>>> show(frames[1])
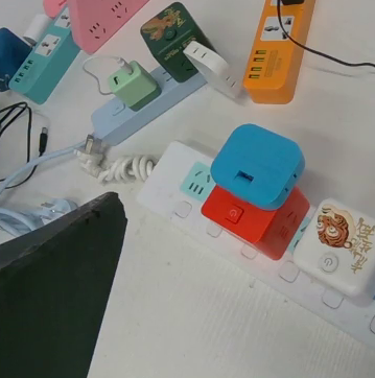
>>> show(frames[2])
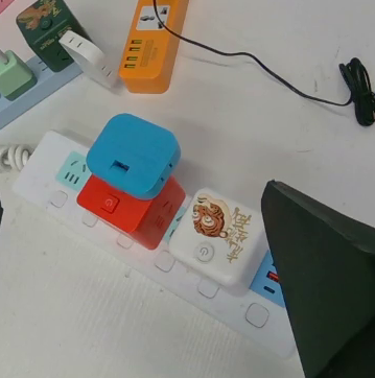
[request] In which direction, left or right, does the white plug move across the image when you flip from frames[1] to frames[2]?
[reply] left
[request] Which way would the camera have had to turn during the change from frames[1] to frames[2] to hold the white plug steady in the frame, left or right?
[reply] left
